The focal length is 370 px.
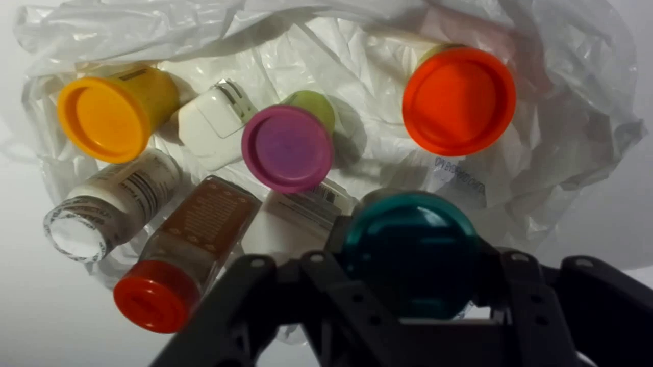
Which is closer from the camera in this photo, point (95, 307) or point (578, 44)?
point (578, 44)

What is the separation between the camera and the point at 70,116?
0.709 ft

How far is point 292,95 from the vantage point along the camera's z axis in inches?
9.19

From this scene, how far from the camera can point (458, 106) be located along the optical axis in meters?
0.178

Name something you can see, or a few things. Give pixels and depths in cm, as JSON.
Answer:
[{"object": "teal cup", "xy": [410, 216], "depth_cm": 13.7}]

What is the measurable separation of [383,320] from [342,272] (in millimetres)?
30

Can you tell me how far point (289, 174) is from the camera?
214 mm

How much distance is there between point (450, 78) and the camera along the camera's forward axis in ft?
0.566

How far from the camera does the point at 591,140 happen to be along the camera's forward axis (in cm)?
17.6

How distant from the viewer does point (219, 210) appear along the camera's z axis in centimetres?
25.5

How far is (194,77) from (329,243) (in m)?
0.164

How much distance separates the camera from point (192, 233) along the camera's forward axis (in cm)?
22.9

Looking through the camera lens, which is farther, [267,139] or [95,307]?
[95,307]

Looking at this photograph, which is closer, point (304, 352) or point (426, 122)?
point (426, 122)

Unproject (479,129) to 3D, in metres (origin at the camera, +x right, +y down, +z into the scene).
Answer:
(0.073, -0.027, 0.181)

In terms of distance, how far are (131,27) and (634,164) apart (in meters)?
0.296

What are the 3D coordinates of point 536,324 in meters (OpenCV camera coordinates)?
(0.048, 0.032, 0.086)

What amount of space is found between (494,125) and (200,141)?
0.171 m
